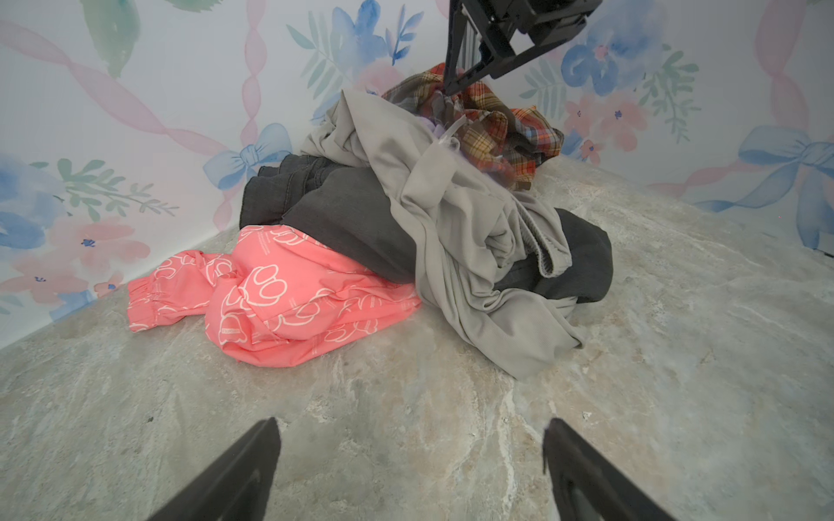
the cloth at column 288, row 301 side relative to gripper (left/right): Left
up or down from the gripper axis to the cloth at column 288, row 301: Down
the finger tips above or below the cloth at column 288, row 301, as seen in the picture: Below
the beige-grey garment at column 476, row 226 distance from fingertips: 236 millimetres
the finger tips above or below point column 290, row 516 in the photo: Above
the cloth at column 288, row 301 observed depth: 292 millimetres
